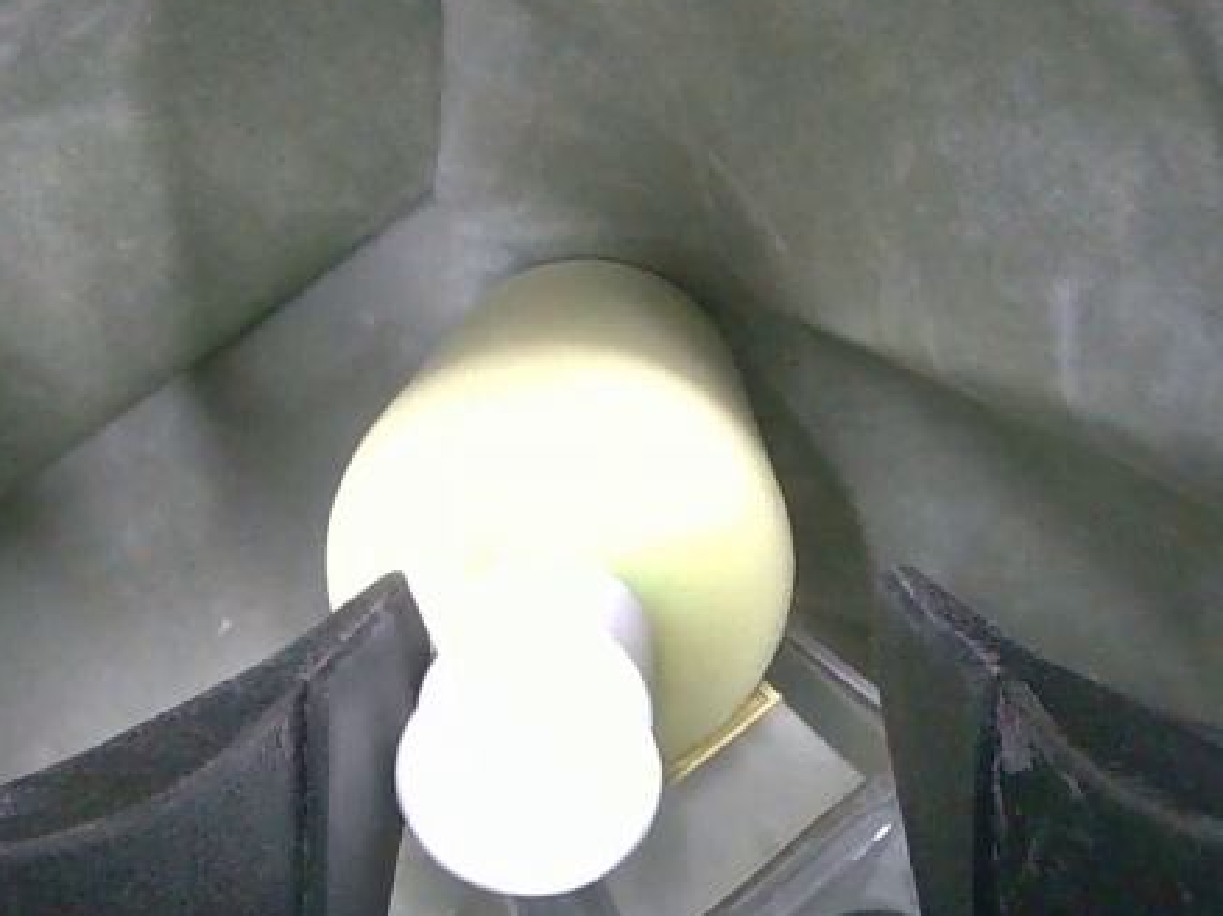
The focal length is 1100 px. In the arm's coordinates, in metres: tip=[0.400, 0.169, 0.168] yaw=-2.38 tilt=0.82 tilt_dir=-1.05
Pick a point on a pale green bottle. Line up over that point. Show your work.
Pale green bottle: at (587, 473)
Where the gripper would land: (652, 589)
Gap right in the picture ≈ -0.008 m
Gap up in the picture ≈ 0.016 m
Picture right, in the arm's axes = (cos(yaw), sin(yaw)) = (cos(-2.38), sin(-2.38)) = (-0.724, -0.690)
Picture up, in the arm's axes = (-sin(yaw), cos(yaw)) = (0.690, -0.724)
Move = gap right × picture right + gap up × picture up = -0.008 × (-0.724, -0.690) + 0.016 × (0.690, -0.724) = (0.017, -0.006) m
New position = tip + move = (0.400, 0.169) + (0.017, -0.006) = (0.417, 0.163) m
Length of the move = √(0.017² + (-0.006)²) = 0.018 m
Lined up before the move (within 0.02 m)? 0.018 < 0.02, so yes
